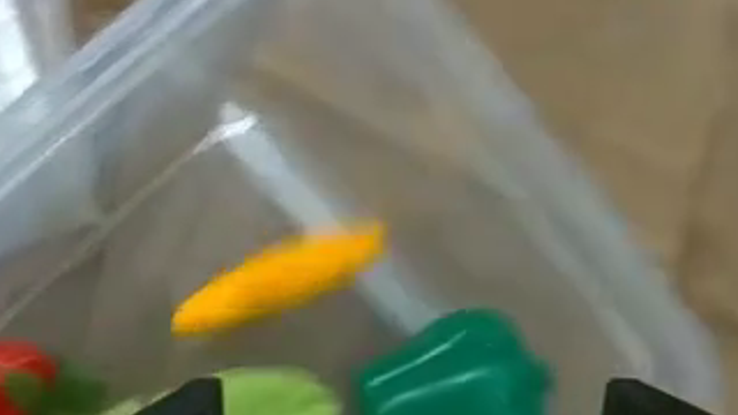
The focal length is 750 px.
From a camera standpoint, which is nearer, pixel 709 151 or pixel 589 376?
pixel 589 376

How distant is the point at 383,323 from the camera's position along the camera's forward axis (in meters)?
0.232

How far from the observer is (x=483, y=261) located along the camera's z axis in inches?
9.80

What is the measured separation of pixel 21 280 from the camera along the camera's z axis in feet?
0.659

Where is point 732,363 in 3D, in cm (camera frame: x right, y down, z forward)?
(13.6, 5.8, 27.5)

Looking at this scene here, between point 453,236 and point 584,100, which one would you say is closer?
point 453,236

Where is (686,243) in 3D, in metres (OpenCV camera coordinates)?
(0.116, 0.013, 0.275)

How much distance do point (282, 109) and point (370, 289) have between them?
0.061 meters

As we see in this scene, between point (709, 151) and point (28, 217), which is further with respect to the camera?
point (709, 151)

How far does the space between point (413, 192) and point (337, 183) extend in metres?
0.026

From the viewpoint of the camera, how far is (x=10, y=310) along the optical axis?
0.656ft

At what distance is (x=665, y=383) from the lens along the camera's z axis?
20.0 cm

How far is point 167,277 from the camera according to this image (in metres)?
0.216

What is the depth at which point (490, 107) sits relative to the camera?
0.609ft

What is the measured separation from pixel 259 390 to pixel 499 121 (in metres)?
0.092

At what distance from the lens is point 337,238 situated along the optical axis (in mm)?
228

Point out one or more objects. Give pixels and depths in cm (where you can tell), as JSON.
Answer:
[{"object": "dark green pepper", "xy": [453, 397], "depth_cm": 20.1}, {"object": "clear square tupperware", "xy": [312, 169]}]

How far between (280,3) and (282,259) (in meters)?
0.079
